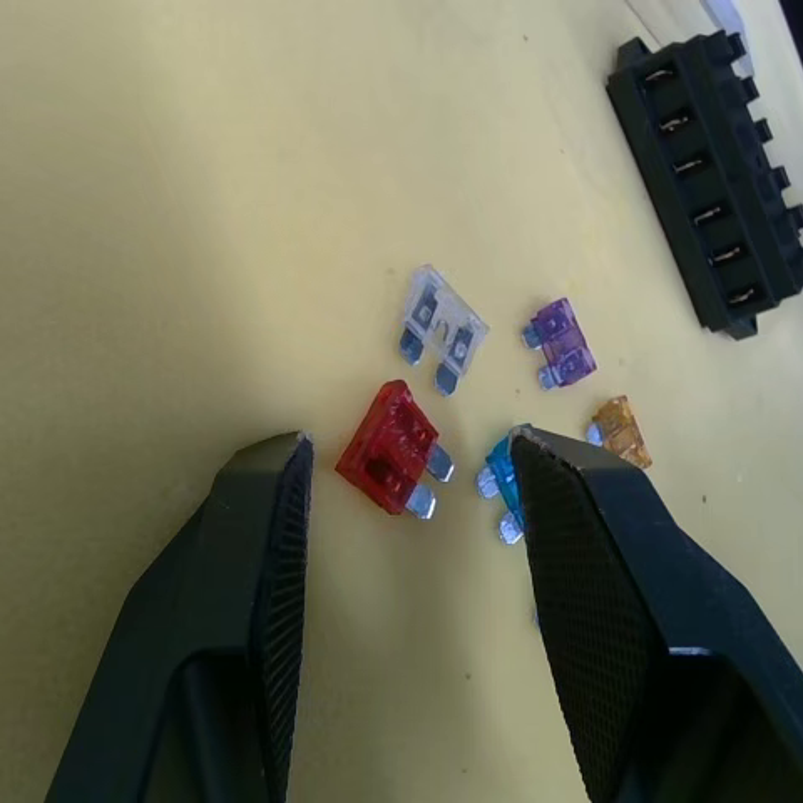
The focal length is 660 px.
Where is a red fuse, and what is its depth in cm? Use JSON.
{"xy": [392, 449], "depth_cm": 10.6}
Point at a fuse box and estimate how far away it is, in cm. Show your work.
Pixel: (713, 181)
Edge pixels: (668, 44), (762, 312)
Size in the image = sqrt((762 - 668)**2 + (312 - 44)**2) = 284 px
True size ~ 9.5 cm
Distance = focal length * true size / size in the image = 660 * 9.5 / 284 = 22.1 cm
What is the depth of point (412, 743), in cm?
9.7
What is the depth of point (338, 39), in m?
0.13
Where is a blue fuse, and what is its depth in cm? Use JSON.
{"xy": [501, 477], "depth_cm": 12.5}
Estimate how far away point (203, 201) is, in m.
0.10
